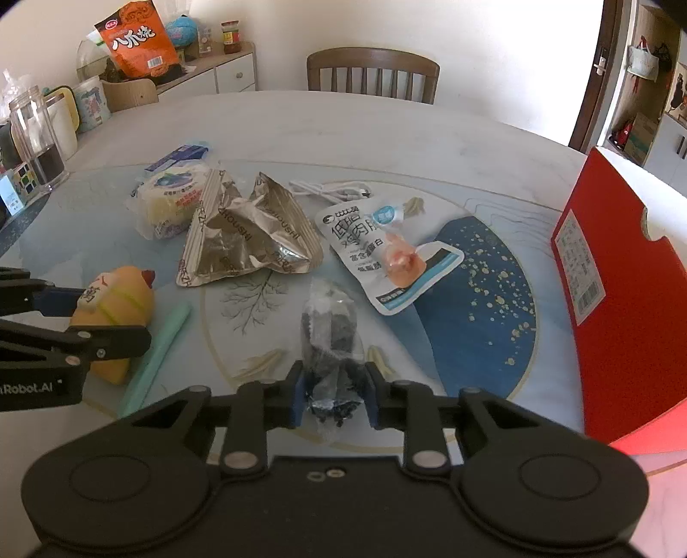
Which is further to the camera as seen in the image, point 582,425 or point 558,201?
point 558,201

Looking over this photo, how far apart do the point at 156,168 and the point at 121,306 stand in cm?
23.2

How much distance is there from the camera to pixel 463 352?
185mm

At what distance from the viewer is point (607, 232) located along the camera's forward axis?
161mm

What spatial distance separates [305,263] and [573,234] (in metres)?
0.221

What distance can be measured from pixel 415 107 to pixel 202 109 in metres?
0.378

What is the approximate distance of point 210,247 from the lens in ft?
0.706

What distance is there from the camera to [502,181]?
0.322 meters

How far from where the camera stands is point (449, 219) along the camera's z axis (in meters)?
0.268

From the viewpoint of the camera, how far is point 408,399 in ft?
0.284

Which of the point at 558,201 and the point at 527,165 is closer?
the point at 558,201

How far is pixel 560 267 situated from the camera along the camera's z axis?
0.229 meters

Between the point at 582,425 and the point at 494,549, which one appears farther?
the point at 582,425

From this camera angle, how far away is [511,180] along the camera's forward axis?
12.82 inches

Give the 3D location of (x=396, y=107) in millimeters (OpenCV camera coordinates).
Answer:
(101, -314, 461)

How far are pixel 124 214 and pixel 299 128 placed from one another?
250 millimetres

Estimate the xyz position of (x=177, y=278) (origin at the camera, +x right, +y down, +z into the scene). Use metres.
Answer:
(-0.115, -0.012, 0.215)
